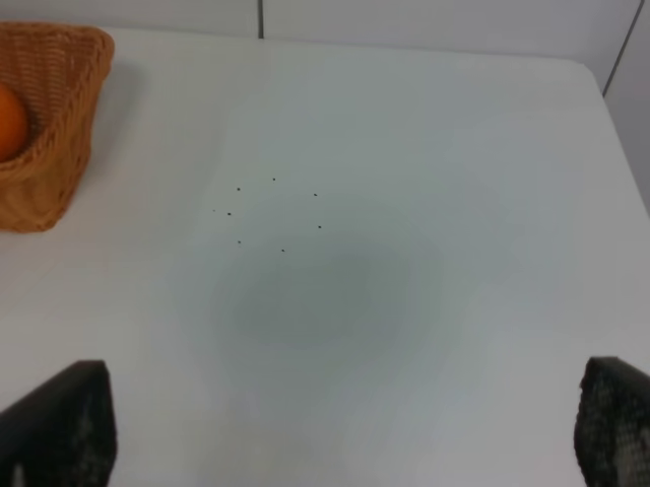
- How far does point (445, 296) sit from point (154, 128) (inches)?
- roughly 12.4 in
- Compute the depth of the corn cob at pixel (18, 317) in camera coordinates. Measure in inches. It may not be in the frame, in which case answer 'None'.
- None
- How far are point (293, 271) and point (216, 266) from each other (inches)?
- roughly 2.3 in
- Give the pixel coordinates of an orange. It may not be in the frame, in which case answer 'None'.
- (8, 122)
